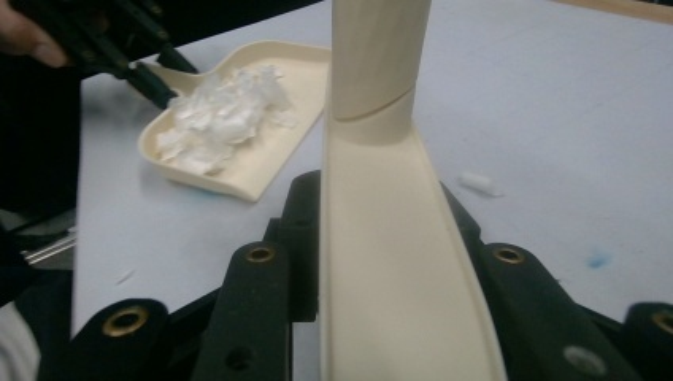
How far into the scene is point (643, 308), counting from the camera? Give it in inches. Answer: Measured from the camera, point (643, 308) is 2.4 inches away.
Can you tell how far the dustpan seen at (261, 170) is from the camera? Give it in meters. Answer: Relative to the camera, the dustpan seen at (261, 170) sits at a depth of 0.236 meters.
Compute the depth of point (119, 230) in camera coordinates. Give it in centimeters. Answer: Point (119, 230) appears at a camera distance of 21.4 centimeters.
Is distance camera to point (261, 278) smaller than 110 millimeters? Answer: yes
